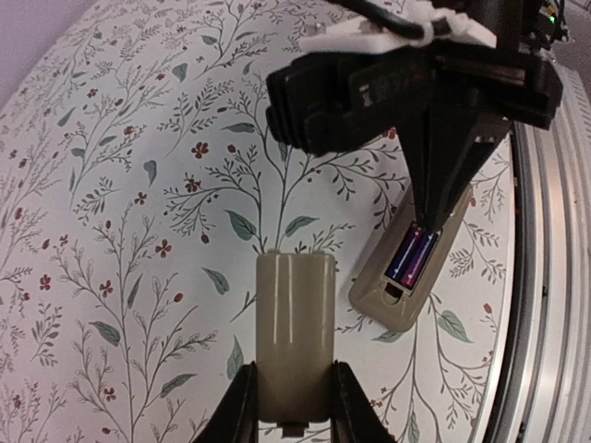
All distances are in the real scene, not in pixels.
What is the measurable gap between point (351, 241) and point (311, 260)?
5.50 inches

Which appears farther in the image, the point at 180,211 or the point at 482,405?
the point at 180,211

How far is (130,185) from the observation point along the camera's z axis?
0.855 ft

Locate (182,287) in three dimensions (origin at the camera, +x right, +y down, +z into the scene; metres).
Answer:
(-0.083, 0.053, 0.222)

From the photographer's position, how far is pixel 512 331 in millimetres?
198

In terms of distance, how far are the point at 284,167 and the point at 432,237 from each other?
0.419ft

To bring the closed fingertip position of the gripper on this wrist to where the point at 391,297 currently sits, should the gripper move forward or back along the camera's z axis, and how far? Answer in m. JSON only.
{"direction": "forward", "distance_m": 0.097}

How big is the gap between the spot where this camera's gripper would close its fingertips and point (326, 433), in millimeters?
127

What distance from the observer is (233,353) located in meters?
0.202

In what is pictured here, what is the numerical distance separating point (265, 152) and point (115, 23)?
0.388 m

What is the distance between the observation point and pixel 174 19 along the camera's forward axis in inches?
14.33

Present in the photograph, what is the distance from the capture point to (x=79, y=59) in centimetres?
35.8

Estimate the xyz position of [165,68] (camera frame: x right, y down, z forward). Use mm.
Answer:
(-148, -173, 320)

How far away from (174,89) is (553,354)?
0.437 m

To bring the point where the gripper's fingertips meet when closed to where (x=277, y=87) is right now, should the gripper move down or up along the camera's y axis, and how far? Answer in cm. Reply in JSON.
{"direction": "up", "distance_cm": 8.7}

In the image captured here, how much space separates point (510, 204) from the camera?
0.771 ft

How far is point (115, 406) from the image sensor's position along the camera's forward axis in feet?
0.616

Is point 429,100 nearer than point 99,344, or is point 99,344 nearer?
point 429,100

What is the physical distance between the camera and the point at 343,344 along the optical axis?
0.657 feet

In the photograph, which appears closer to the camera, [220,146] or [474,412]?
[474,412]

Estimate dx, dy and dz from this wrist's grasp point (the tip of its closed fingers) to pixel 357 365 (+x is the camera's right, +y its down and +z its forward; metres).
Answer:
(0.043, 0.048, 0.100)

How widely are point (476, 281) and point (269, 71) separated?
27.4cm

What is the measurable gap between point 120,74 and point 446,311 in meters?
0.428

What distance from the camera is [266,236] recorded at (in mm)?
233

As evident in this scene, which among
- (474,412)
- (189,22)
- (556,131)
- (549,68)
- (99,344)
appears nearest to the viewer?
(549,68)

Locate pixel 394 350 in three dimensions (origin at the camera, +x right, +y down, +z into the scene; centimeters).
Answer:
(7.0, 9.1, 19.6)

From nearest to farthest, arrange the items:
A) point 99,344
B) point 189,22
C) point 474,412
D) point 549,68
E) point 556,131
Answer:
point 549,68 < point 474,412 < point 99,344 < point 556,131 < point 189,22
